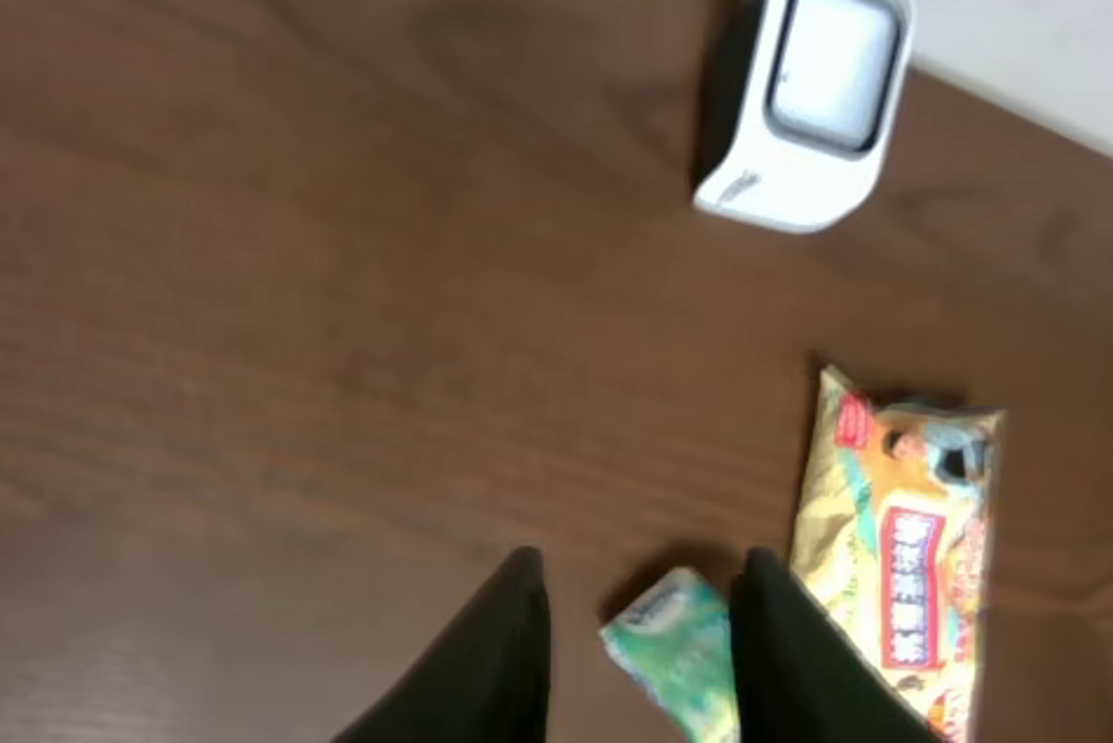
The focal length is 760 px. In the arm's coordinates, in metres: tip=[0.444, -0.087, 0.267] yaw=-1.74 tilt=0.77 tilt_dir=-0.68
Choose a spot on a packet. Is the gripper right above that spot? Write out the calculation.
Packet: pixel (891, 521)
Where the gripper would land: (365, 504)
Gap right in the picture ≈ 0.261 m
Gap up in the picture ≈ -0.009 m
Picture right, in the arm's axes = (cos(yaw), sin(yaw)) = (cos(-1.74), sin(-1.74)) = (-0.168, -0.986)
Picture up, in the arm's axes = (-sin(yaw), cos(yaw)) = (0.986, -0.168)
Move = gap right · picture right + gap up · picture up = 0.261 · (-0.168, -0.986) + (-0.009) · (0.986, -0.168) = (-0.053, -0.256) m
Target = tip + move = (0.444, -0.087) + (-0.053, -0.256) = (0.391, -0.343) m
Distance to move = √((-0.053)² + (-0.256)²) = 0.261 m
Lined up (within 0.02 m)? 0.261 ≥ 0.02, so no
